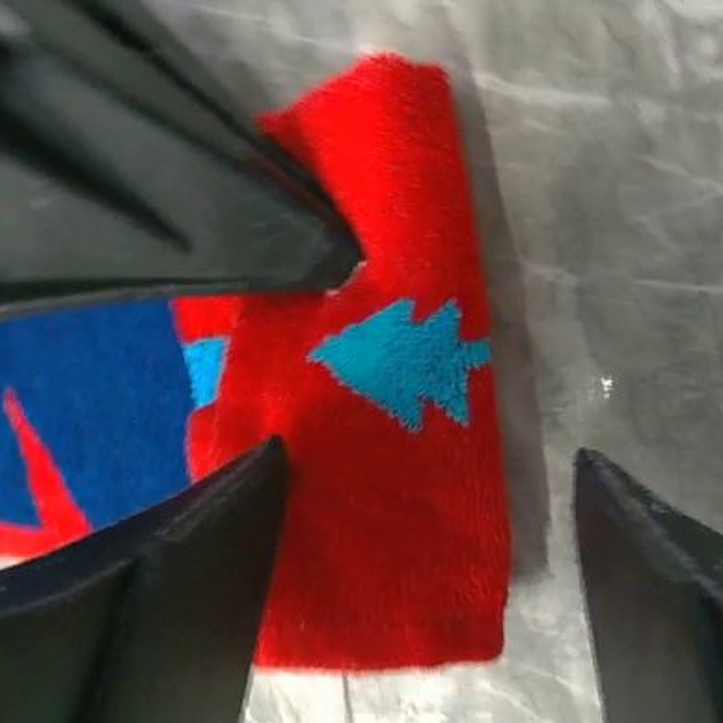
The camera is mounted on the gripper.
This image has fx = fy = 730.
Distance, please: fingertips to the towel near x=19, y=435. In mm, please.
Answer:
About 166 mm
